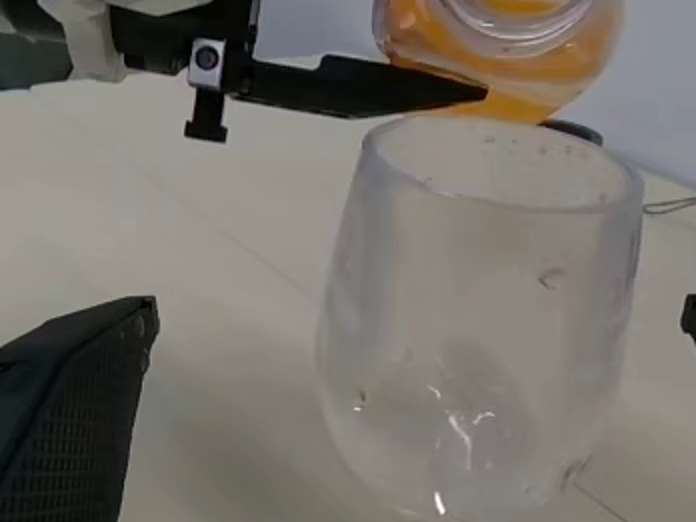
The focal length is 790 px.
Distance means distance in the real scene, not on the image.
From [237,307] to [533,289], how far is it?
28.6 centimetres

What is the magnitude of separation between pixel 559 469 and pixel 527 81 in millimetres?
94

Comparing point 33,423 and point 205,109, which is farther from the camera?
point 205,109

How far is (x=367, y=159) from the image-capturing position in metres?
0.159

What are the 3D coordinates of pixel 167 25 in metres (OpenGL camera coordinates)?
(-0.048, 0.063, -0.208)

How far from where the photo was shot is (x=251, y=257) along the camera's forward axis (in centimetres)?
47.4

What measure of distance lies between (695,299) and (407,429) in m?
0.079

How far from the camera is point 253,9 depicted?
21.0 cm

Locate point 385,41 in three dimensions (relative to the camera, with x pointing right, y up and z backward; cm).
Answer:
(1.0, 5.9, -21.0)

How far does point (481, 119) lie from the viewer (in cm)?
21.4

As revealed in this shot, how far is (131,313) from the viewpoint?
0.315 ft

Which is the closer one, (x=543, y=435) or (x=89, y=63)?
(x=543, y=435)

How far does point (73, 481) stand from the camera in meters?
0.074

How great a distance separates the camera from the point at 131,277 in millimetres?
435

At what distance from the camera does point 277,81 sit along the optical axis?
8.43 inches

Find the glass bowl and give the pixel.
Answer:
(483, 345)

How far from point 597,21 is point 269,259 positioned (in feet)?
1.022

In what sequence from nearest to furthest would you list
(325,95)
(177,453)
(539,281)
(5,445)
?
(5,445) → (539,281) → (325,95) → (177,453)
